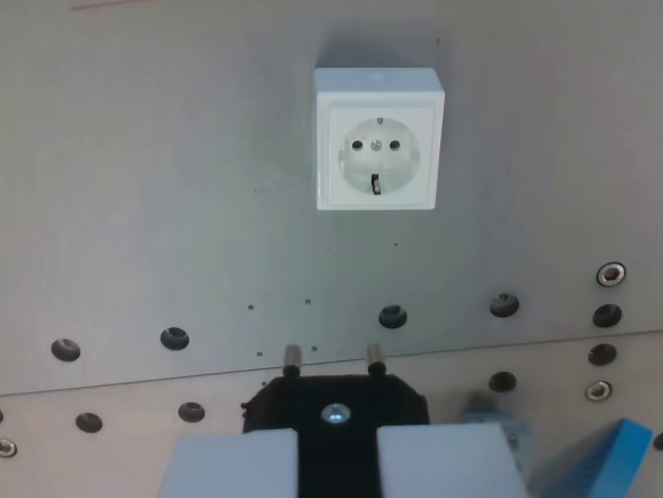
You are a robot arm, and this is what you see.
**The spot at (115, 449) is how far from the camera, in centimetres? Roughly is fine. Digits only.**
49

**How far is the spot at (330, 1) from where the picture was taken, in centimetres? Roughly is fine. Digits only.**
36

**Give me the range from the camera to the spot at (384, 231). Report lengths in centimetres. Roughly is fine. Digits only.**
41

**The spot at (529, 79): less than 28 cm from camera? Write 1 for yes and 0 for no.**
0

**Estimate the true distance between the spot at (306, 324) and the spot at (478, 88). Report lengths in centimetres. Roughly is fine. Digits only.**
18

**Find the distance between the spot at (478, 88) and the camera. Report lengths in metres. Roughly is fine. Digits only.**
0.38

